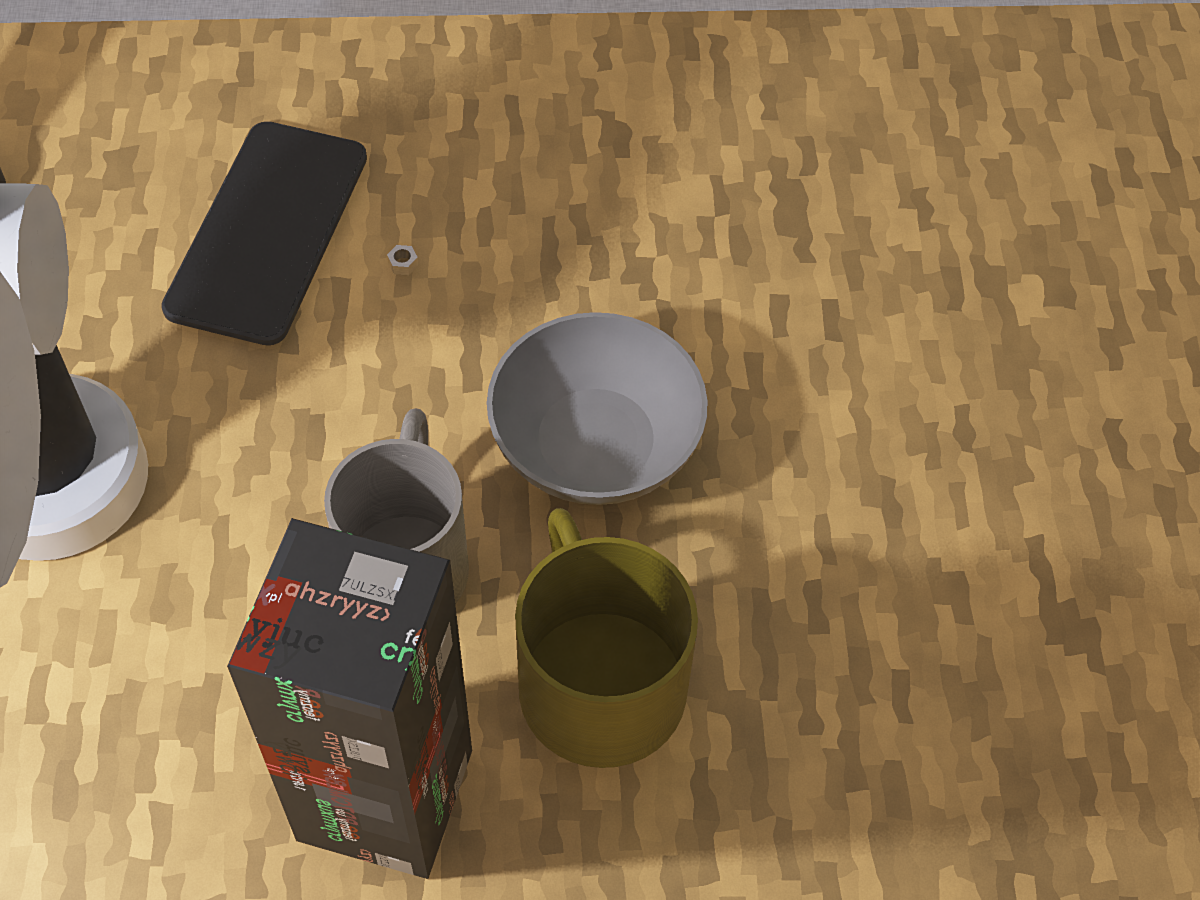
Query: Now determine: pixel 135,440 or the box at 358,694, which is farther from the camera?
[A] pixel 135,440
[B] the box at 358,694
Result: [A] pixel 135,440
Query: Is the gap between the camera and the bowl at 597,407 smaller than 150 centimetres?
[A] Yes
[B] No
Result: [A] Yes
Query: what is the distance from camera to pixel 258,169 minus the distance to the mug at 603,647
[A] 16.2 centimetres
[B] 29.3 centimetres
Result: [A] 16.2 centimetres
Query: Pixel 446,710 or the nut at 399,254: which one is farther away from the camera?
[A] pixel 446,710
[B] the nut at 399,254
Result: [B] the nut at 399,254
